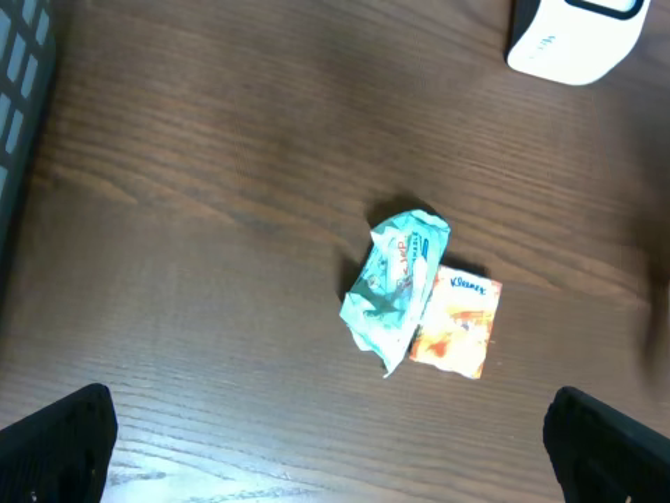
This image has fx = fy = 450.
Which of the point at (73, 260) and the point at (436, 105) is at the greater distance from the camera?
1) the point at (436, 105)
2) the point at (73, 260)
1)
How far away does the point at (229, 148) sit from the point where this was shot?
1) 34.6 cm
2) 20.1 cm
1)
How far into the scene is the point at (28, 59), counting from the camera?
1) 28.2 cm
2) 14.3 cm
1)
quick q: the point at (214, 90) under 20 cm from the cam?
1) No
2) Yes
1)
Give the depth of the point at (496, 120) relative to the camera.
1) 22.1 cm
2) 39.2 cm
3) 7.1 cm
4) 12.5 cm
2)
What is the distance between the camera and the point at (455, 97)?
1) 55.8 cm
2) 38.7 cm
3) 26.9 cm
2)
